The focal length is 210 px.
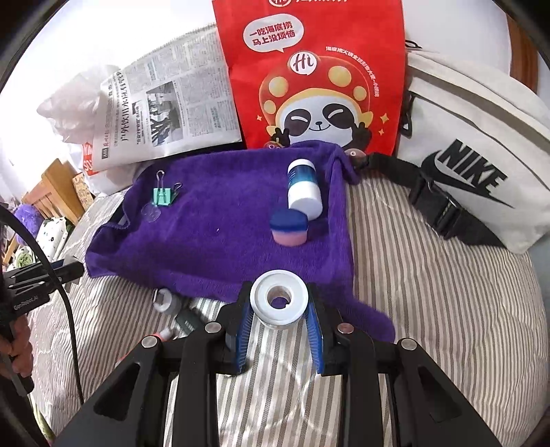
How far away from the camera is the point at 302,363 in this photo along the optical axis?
5.71 inches

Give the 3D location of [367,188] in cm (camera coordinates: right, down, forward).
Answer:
(11.8, -6.0, 26.1)

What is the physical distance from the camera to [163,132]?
282 millimetres

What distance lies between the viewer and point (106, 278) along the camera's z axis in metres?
0.224

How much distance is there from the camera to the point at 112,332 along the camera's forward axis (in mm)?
173

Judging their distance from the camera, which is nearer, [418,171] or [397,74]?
[397,74]

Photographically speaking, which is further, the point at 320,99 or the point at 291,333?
the point at 320,99

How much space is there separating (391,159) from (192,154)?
1.014 ft

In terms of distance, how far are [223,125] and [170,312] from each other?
26.3cm

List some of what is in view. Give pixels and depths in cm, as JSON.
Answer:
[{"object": "white tape roll", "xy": [278, 301], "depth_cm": 11.8}, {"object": "striped bed", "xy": [429, 282], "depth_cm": 16.7}]

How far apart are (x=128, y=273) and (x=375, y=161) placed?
34.0cm

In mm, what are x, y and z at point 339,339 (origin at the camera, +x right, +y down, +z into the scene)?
(23, 41, 71)

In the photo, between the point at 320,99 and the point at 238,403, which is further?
the point at 320,99

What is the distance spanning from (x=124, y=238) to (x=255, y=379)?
0.274 meters

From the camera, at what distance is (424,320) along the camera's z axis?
0.146 meters

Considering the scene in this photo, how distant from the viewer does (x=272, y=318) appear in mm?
97

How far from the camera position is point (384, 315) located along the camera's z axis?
138 millimetres

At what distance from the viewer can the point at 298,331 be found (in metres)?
0.162
